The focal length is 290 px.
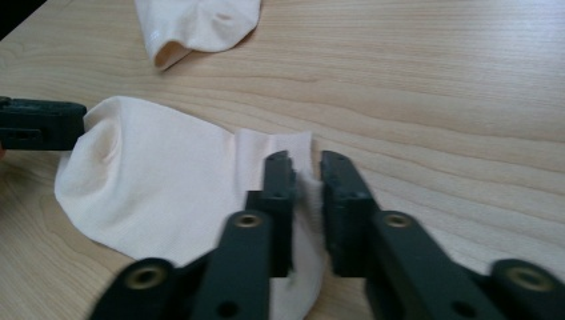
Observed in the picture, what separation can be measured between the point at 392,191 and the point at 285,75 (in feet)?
0.32

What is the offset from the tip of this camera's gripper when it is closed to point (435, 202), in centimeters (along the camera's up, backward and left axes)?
(-0.8, -0.1, -5.2)

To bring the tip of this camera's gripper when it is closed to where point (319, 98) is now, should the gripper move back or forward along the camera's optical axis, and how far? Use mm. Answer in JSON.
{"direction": "forward", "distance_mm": 47}

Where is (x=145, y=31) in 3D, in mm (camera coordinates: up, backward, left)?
(100, -222, 105)

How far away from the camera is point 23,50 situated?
0.34m

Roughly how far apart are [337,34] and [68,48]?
0.29m

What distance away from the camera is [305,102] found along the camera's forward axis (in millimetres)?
161

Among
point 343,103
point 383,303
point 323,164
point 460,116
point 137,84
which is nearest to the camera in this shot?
point 383,303

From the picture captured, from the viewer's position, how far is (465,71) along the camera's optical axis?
139 millimetres

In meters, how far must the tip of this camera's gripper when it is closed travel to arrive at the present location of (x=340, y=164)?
0.02

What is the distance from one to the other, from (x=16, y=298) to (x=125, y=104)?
12.0 cm

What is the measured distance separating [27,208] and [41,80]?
0.16 m

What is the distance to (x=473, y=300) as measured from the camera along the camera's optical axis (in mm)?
48

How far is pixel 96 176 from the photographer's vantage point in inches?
6.70

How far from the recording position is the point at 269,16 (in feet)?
0.71

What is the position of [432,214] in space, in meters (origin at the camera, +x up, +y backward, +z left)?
(-0.021, -0.112, -0.059)

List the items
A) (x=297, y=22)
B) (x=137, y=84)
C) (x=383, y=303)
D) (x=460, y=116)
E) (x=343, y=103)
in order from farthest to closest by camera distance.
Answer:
(x=137, y=84) → (x=297, y=22) → (x=343, y=103) → (x=460, y=116) → (x=383, y=303)

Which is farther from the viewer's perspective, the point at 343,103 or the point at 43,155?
the point at 43,155

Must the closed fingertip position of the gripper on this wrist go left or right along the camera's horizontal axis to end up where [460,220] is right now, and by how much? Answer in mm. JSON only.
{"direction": "right", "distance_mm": 58}

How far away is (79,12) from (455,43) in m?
0.41

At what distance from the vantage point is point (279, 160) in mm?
99

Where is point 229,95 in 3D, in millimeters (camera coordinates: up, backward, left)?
(42, -185, 33)

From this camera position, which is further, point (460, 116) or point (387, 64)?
point (387, 64)

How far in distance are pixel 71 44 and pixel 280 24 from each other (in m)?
0.25

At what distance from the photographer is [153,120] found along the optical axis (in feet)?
0.57

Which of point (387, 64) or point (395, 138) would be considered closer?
point (395, 138)

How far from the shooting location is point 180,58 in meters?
0.22
